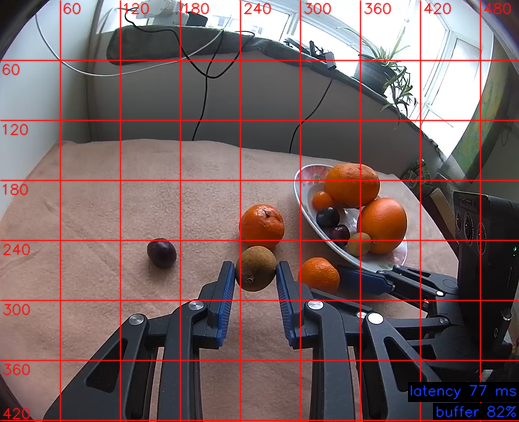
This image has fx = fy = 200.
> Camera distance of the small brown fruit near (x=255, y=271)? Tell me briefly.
Estimated at 0.116 meters.
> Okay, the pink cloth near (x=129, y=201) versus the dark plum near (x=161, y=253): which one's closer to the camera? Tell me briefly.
Pretty sure it's the dark plum.
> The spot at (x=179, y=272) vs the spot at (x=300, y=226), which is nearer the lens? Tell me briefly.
It looks like the spot at (x=179, y=272) is nearer.
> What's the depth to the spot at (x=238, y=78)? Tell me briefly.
About 0.334 meters from the camera.
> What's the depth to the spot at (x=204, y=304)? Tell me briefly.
I'd estimate 0.080 meters.
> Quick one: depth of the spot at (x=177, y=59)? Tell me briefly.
I'd say 0.270 meters.
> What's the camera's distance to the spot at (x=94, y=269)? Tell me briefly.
That's 0.117 meters.
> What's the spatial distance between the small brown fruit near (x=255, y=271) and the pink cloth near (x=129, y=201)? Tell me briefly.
I'd say 0.149 meters.
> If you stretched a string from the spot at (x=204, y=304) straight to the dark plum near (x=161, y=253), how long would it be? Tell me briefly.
That's roughly 0.074 meters.
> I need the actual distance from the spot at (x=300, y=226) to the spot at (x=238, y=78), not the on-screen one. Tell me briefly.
My estimate is 0.322 meters.
